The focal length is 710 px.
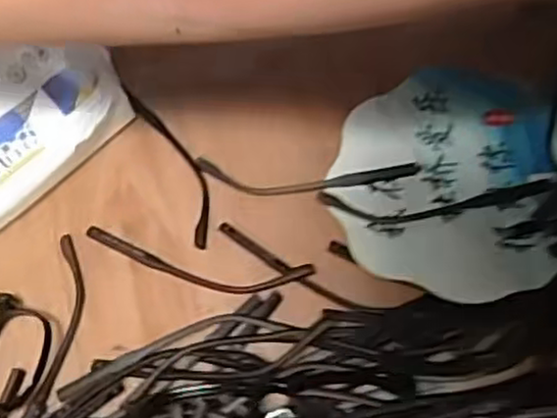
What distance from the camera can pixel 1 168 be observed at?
39.2cm

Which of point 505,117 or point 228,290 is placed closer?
point 228,290

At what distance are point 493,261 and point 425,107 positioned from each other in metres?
0.110

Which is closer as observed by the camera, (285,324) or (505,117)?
(285,324)

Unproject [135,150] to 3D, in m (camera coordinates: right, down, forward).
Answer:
(-0.088, -0.036, 0.435)

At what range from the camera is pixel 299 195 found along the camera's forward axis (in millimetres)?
412

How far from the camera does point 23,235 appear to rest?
0.415 meters

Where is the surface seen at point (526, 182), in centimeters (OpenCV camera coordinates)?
(14.1, -1.5, 40.7)

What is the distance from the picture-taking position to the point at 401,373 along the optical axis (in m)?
0.360

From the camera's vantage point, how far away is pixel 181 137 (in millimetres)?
434

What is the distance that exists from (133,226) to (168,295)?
48 millimetres

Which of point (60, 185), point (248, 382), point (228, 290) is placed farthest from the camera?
point (60, 185)

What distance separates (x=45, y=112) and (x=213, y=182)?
105mm

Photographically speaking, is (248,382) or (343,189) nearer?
(248,382)

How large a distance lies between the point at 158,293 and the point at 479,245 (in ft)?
0.587

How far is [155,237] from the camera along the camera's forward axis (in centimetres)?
40.8

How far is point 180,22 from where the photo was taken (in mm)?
266

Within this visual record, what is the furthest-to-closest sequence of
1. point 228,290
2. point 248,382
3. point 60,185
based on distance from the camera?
point 60,185 → point 228,290 → point 248,382

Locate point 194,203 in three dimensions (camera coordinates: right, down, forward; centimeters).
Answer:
(-4.9, -0.3, 41.5)

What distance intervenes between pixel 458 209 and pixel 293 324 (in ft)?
0.368

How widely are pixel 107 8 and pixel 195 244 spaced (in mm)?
173

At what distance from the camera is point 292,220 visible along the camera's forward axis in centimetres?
40.5

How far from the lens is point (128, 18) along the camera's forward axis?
10.33 inches
